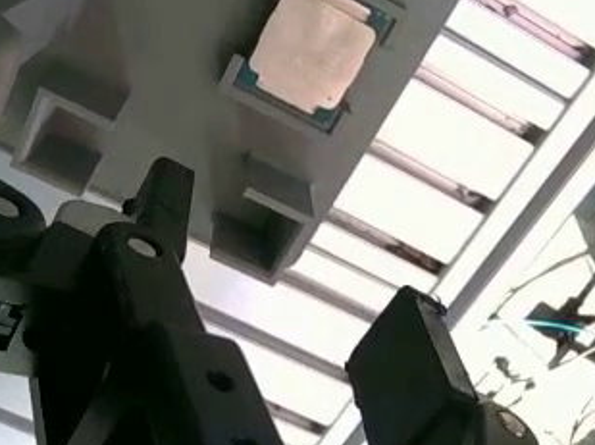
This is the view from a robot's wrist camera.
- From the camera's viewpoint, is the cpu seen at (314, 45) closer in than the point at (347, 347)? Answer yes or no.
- yes
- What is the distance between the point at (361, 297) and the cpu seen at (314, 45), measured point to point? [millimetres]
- 138 mm
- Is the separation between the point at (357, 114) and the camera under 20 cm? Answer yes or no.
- no
